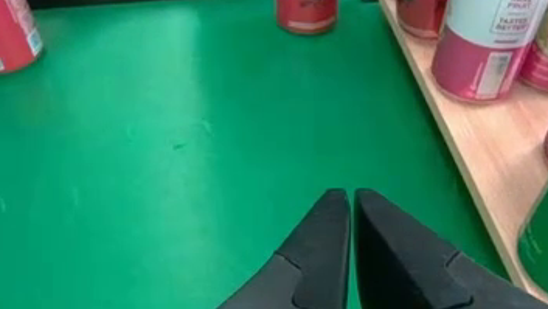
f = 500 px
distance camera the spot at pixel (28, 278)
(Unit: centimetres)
~34.2 cm

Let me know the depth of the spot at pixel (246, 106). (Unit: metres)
~0.443 m

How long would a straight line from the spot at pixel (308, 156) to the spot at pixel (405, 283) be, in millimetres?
~335 mm

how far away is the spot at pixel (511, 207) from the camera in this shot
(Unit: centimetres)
~31.4 cm

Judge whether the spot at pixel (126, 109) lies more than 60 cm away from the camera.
No

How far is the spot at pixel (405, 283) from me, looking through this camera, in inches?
~2.8 in

